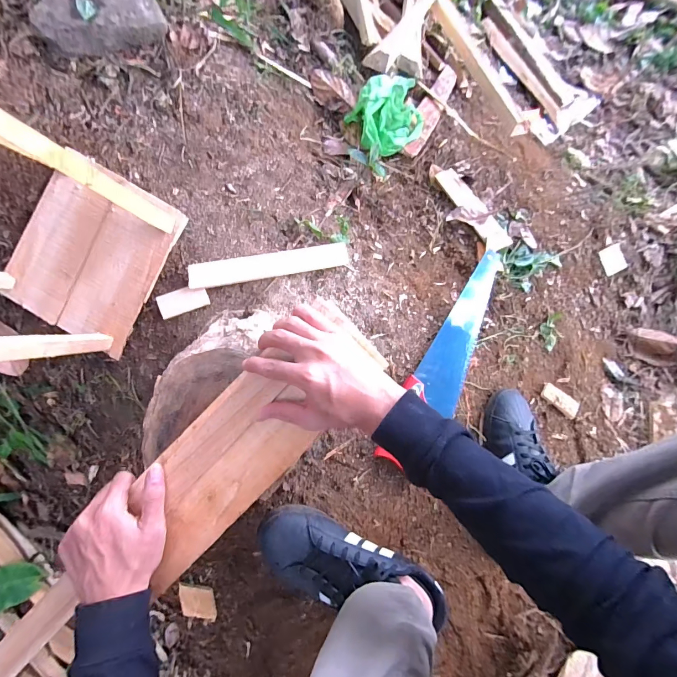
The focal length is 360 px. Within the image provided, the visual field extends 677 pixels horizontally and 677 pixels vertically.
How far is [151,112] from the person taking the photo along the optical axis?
586mm

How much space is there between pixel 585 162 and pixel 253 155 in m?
0.868

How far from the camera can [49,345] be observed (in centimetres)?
44.0

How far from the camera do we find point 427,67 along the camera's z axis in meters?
0.854

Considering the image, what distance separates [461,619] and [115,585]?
50.2 cm

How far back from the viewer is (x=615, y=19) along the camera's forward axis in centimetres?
112.0

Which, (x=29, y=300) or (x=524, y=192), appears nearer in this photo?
(x=29, y=300)

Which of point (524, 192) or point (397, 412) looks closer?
point (397, 412)

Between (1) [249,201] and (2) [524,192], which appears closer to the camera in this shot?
(1) [249,201]

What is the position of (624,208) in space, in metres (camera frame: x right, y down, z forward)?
(0.685, -0.312, 0.873)

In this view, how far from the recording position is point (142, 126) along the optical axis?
58.4cm

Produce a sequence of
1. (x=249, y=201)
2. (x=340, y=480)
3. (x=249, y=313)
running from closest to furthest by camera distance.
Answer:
(x=249, y=313), (x=340, y=480), (x=249, y=201)

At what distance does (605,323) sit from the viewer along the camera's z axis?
0.808m

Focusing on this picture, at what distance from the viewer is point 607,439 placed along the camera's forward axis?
0.691m

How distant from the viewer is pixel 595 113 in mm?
1063

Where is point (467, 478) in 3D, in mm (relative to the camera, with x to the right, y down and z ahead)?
(111, 121, 314)

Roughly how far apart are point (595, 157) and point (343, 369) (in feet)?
3.488

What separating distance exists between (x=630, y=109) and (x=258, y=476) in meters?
1.440

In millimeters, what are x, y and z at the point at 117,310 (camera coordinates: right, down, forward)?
(-337, -43, 555)

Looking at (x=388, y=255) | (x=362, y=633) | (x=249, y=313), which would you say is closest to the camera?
(x=362, y=633)

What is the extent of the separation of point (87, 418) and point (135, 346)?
0.507ft

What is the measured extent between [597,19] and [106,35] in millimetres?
1367

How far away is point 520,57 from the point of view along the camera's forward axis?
3.294 feet
